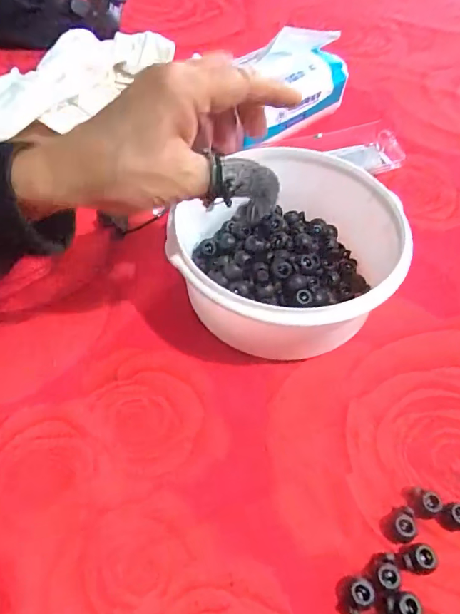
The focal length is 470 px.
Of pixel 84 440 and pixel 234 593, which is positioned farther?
pixel 84 440

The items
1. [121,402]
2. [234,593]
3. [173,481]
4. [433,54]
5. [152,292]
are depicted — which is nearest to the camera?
[234,593]

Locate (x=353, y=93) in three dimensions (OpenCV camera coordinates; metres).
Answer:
(0.152, -0.263, 0.575)

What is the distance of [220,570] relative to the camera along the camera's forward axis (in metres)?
0.263

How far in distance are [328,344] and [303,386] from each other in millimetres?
35

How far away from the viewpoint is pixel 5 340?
1.126 feet

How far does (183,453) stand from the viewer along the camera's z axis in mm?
303

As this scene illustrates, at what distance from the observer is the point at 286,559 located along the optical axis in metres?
0.266

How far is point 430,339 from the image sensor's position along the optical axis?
14.18 inches

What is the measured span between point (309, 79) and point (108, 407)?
0.386m

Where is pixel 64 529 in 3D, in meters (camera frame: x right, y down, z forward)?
(-0.096, 0.128, 0.270)

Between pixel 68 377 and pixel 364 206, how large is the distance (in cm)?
26.8

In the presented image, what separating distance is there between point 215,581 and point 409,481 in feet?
0.440

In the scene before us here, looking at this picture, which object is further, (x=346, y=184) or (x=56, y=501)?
(x=346, y=184)

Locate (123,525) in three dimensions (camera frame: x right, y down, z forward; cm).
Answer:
(-6.3, 12.8, 27.4)

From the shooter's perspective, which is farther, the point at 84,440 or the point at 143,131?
the point at 84,440

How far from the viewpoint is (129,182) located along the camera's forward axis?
0.234m

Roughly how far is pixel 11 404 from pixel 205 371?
0.132 m

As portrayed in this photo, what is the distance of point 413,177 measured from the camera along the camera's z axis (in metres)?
0.471

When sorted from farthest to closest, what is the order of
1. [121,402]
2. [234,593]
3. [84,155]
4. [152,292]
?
[152,292] → [121,402] → [234,593] → [84,155]

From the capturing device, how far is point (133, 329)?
35.7 cm

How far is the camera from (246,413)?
0.318 m

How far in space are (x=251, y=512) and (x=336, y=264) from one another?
20.4cm
